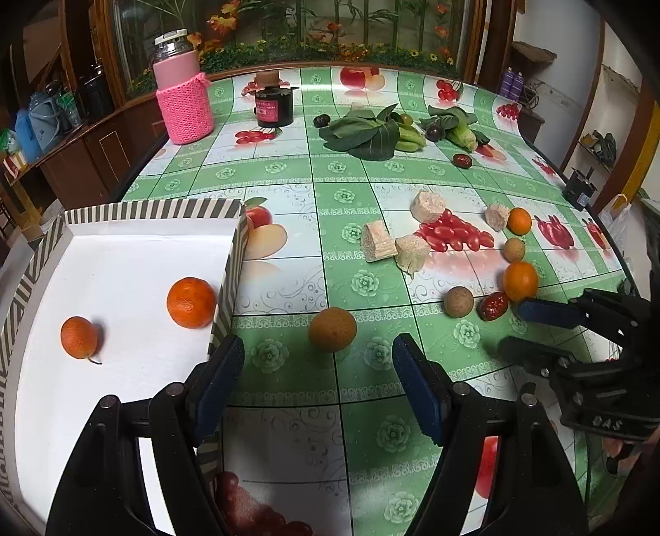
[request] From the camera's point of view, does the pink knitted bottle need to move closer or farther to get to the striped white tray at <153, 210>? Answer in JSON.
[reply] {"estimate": "closer"}
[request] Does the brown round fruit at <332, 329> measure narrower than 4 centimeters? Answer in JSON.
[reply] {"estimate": true}
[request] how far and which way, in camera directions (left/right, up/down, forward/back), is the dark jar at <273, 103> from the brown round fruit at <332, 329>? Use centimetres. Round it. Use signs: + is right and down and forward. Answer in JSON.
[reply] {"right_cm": -7, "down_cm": -27, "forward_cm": 17}
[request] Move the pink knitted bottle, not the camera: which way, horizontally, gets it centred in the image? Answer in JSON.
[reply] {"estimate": "right"}
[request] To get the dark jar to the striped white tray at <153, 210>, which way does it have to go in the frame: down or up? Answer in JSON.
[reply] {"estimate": "down"}
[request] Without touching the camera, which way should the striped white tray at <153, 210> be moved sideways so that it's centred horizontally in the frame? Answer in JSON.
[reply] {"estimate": "right"}
